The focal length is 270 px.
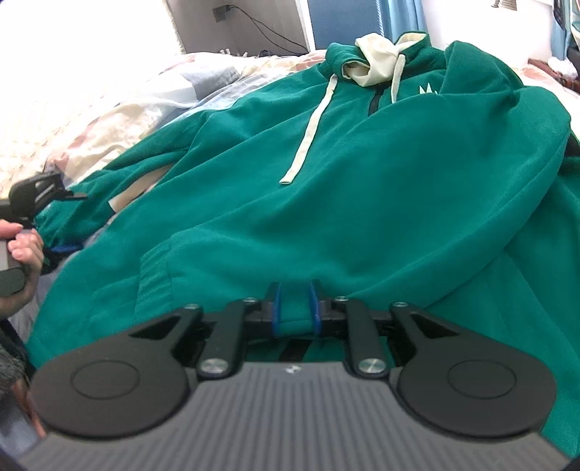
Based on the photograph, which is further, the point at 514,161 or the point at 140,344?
the point at 514,161

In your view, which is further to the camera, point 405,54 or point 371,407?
point 405,54

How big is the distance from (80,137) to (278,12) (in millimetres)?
1192

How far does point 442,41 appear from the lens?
1490mm

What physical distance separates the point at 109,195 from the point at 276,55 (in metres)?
1.37

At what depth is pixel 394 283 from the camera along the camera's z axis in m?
0.13

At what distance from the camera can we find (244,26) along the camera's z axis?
1.23m

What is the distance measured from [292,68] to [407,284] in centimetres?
80.2

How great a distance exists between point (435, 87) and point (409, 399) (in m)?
0.41

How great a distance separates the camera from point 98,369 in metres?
0.05

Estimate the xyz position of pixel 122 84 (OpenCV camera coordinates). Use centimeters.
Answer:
(-73.8, -62.2, 85.4)

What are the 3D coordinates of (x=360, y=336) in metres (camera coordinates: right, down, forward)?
(0.019, 0.030, 0.071)

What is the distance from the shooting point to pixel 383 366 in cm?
5.7

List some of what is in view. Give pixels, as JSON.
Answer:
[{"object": "patchwork bedspread", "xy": [73, 120]}]

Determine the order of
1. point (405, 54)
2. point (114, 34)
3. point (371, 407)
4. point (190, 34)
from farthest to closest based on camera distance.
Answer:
1. point (190, 34)
2. point (114, 34)
3. point (405, 54)
4. point (371, 407)

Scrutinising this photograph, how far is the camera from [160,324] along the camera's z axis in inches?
3.03

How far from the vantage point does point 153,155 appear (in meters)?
0.39

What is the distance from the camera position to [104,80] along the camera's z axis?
2.569 feet
